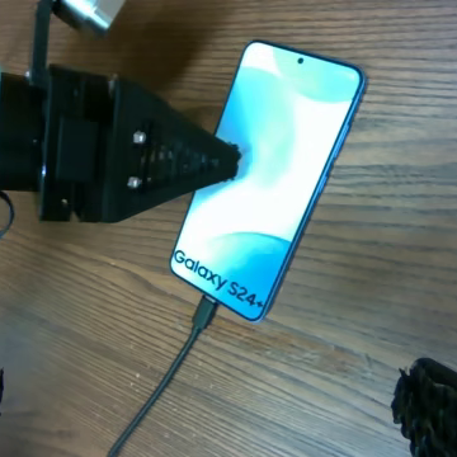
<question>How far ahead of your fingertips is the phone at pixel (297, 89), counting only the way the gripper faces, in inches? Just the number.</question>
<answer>6.6</answer>
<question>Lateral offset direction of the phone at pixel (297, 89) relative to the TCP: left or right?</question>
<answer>right</answer>
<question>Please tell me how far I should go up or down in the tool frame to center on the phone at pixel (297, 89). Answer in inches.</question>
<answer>1.8 up</answer>
